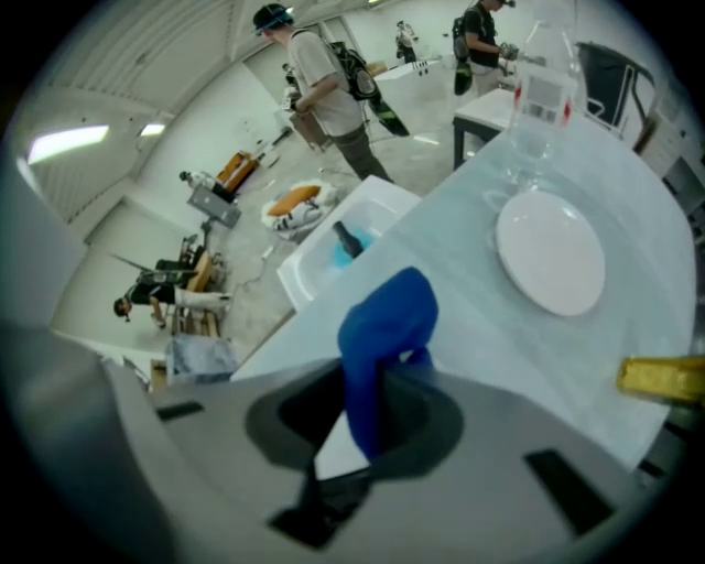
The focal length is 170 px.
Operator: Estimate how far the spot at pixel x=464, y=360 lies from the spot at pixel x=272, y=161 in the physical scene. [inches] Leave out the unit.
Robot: 186.2
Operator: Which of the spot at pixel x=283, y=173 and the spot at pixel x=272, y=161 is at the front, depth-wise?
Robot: spot at pixel x=283, y=173
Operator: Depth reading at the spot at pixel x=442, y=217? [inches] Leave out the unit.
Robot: 7.5
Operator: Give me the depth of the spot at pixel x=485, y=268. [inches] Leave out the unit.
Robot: 6.0
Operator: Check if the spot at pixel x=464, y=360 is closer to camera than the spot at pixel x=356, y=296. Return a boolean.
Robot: True
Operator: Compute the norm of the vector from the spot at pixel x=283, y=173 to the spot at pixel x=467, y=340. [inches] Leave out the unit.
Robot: 144.8
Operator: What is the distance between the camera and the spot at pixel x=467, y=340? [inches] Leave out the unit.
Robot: 5.6
